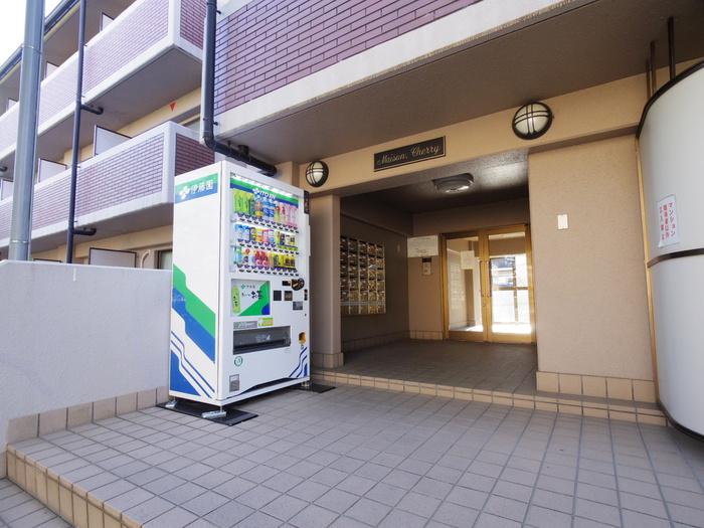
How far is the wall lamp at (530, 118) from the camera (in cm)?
267.2
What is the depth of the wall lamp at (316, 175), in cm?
374.2
